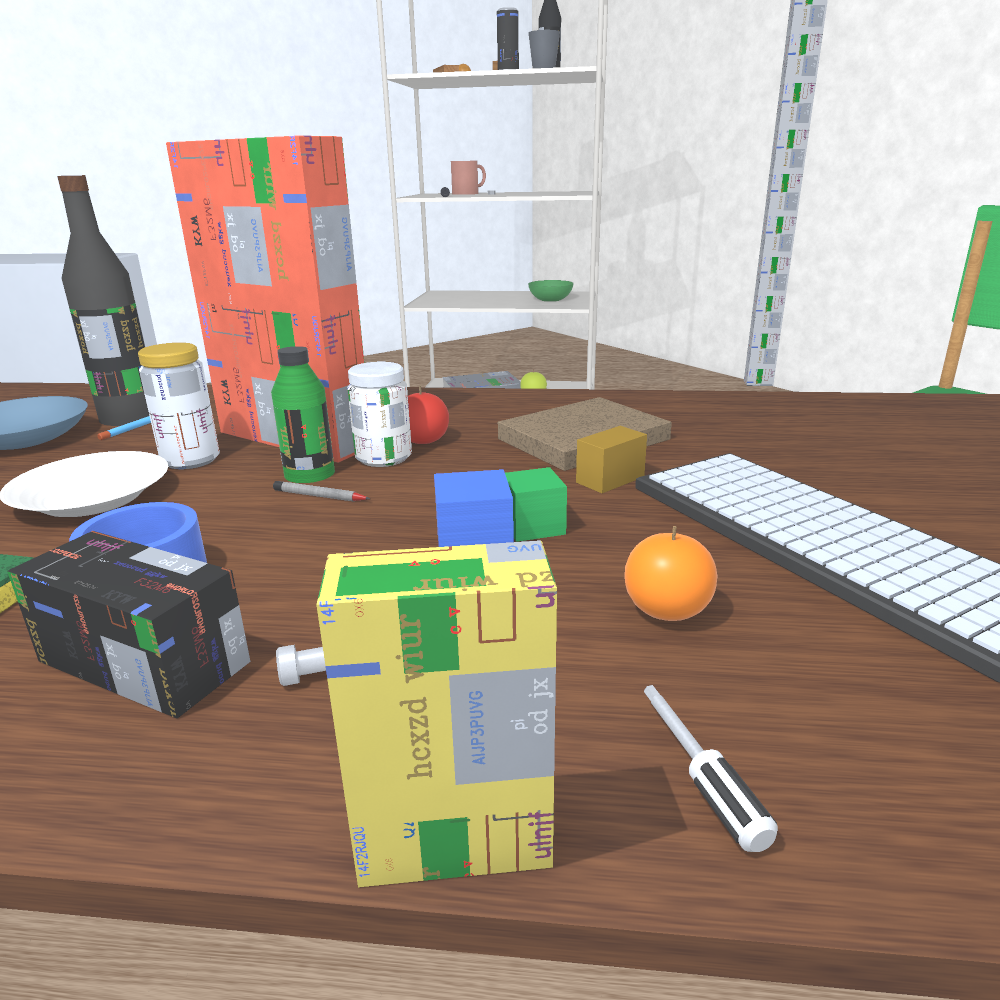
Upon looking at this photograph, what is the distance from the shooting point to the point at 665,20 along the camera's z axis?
10.784 feet

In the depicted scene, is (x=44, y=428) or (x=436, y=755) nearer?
(x=436, y=755)

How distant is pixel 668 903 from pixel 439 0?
13.926 feet

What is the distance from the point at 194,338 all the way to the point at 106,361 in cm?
277.5

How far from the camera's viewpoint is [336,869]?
35.1 centimetres

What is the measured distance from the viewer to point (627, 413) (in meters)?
0.897

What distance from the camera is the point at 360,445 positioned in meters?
0.806

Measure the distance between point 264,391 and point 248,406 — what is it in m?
0.041

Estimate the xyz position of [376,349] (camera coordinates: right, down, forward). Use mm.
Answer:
(-683, -833, 4047)

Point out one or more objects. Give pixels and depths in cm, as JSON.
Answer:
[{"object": "keyboard", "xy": [847, 553], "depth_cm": 58.6}, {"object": "box", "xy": [270, 271], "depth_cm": 77.6}]

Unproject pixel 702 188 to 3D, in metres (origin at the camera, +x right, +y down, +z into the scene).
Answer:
(0.930, -1.431, 3.360)

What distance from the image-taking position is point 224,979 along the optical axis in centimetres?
94.7

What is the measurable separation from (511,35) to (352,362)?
1396 mm

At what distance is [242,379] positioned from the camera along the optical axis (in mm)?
868

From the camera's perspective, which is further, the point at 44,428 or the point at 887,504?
the point at 44,428

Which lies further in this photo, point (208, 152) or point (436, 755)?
point (208, 152)

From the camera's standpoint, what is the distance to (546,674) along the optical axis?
0.985 ft

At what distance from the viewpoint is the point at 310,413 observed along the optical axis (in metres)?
0.750
